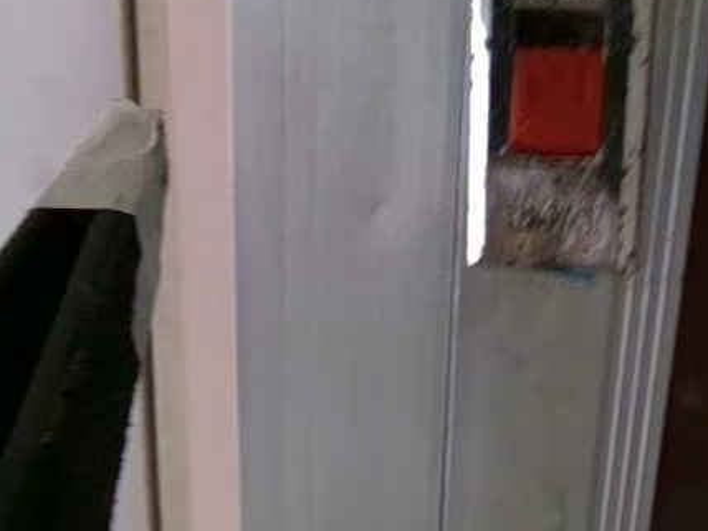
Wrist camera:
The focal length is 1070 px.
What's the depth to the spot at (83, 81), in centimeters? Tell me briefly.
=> The camera is separated from the spot at (83, 81) by 39.3 cm.
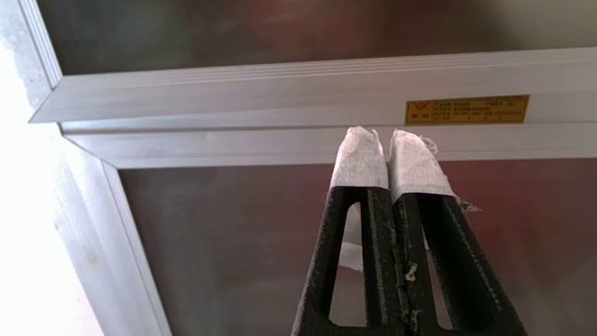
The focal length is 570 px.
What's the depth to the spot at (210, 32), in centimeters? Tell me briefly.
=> The camera is separated from the spot at (210, 32) by 39.6 cm.
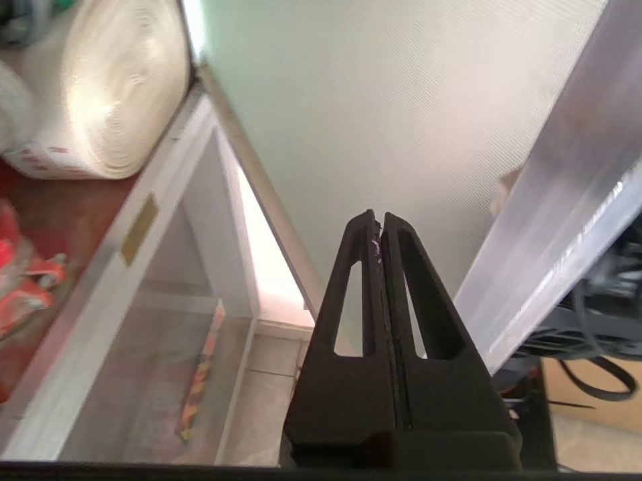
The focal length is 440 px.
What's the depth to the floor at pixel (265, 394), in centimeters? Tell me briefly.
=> The camera is separated from the floor at pixel (265, 394) by 134.8 cm.
